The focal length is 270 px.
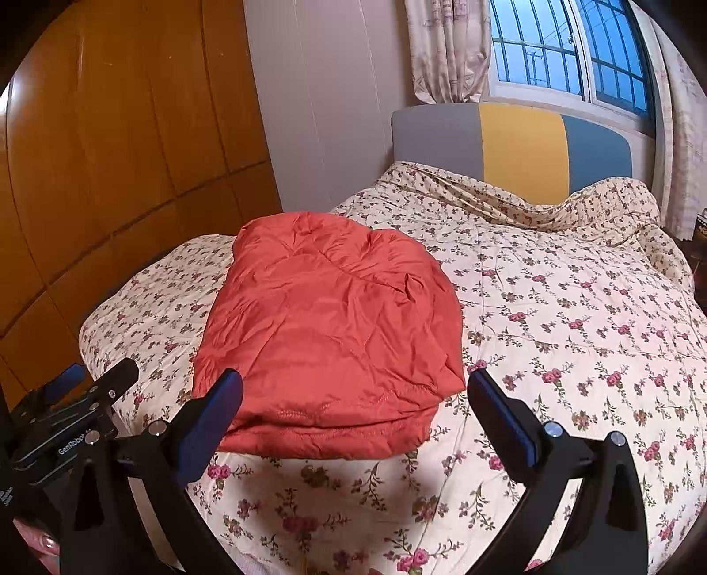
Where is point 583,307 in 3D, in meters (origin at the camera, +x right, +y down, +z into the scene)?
(0.364, 0.016, 0.315)

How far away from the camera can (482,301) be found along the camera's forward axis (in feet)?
1.245

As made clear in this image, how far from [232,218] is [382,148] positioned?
94.5cm

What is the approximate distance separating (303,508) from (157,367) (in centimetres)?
30.8

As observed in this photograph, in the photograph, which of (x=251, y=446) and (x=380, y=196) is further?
(x=380, y=196)

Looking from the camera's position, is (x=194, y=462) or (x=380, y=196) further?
(x=380, y=196)

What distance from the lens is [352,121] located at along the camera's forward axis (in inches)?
51.06

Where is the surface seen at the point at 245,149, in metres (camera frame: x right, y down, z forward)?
(-0.669, -0.909, 1.407)

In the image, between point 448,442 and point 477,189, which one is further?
point 477,189

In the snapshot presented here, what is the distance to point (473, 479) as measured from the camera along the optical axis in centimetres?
17.6

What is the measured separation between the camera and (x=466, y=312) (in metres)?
0.367

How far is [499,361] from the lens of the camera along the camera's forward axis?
0.286m

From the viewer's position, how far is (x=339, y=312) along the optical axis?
22.9 centimetres

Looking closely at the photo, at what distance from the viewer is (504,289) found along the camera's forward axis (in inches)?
15.41

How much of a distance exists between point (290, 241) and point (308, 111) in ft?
4.853

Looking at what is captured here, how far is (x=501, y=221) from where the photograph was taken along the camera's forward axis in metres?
0.914

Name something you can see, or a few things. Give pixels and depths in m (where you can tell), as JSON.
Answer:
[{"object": "headboard", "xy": [524, 153], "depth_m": 0.810}, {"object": "window", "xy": [570, 49]}]

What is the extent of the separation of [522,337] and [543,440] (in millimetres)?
299
